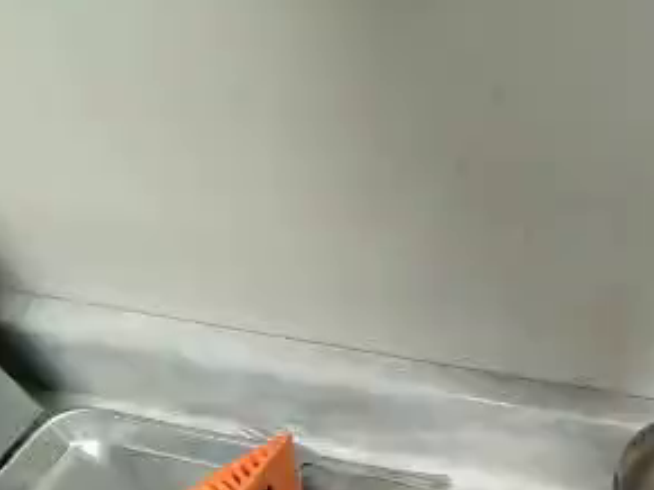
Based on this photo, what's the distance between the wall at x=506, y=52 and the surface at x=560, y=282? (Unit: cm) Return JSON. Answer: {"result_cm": 12.9}
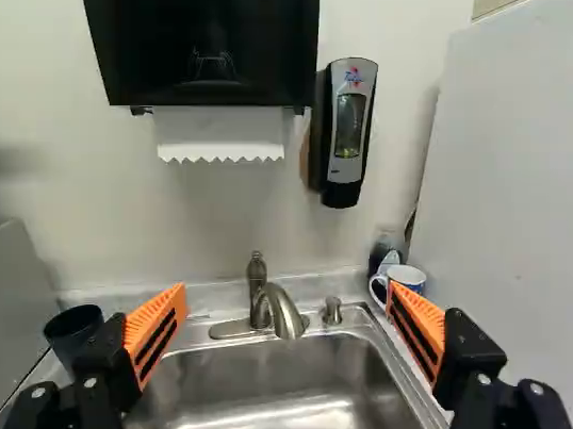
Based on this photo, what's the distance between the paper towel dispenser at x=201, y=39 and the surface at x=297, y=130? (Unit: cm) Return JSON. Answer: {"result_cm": 30.0}
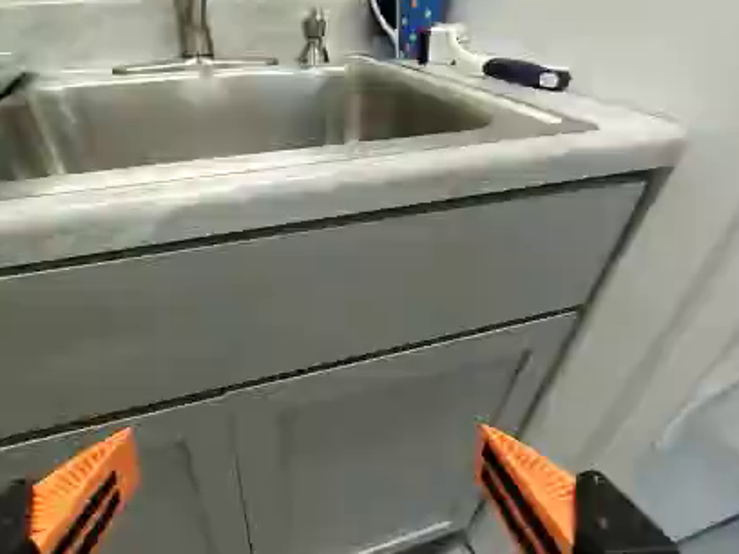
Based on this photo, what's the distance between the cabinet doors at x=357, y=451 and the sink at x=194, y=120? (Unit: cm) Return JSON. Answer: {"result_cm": 56.4}
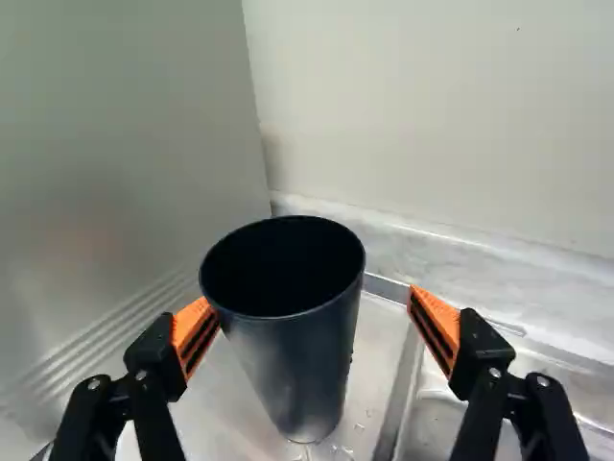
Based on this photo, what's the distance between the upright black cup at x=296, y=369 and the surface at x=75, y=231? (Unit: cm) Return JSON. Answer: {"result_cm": 17.0}
